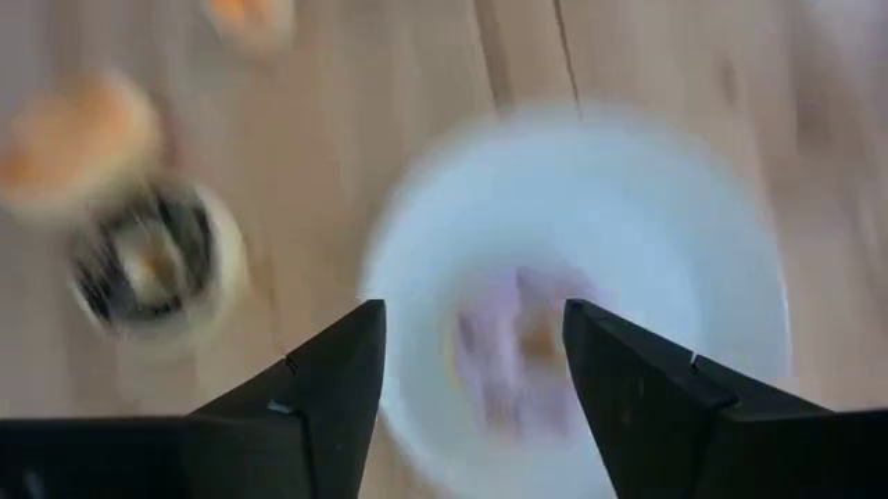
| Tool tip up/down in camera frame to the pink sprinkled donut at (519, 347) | down |
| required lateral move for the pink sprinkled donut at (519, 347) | right |
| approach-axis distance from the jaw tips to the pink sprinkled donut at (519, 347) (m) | 0.098 |
